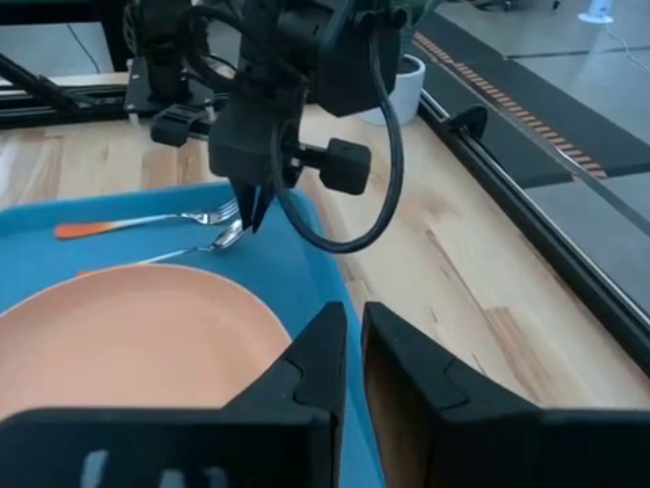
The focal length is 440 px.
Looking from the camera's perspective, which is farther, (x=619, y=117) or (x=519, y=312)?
(x=619, y=117)

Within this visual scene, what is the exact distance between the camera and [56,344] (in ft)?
1.069

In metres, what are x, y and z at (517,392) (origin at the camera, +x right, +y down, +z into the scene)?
(0.144, 0.111, 0.335)

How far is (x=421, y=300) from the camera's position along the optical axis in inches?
15.70

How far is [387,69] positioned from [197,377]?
251 millimetres

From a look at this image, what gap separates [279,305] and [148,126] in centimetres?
38.6

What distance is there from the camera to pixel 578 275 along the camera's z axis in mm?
408

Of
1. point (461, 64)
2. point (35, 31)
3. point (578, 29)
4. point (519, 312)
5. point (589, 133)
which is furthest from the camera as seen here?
point (578, 29)

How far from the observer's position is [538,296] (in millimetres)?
408

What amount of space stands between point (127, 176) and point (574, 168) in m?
2.400

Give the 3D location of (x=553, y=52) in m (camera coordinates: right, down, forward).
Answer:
(1.852, -1.559, 3.674)

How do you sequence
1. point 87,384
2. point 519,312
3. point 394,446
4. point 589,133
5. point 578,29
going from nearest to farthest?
point 394,446 → point 87,384 → point 519,312 → point 589,133 → point 578,29

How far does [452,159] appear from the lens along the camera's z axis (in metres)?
0.585

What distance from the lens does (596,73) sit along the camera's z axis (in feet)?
10.955

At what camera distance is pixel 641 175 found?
2321 millimetres

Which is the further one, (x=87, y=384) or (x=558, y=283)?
(x=558, y=283)

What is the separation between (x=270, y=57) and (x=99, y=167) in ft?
1.116

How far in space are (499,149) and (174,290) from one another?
241.9 centimetres

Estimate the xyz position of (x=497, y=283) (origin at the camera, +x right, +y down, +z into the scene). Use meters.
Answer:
(0.160, 0.037, 0.417)

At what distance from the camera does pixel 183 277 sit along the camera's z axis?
0.362 meters

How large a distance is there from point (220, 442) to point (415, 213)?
47.4cm

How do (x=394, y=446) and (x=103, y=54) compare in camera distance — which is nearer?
(x=394, y=446)

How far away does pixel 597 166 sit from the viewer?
237.6cm
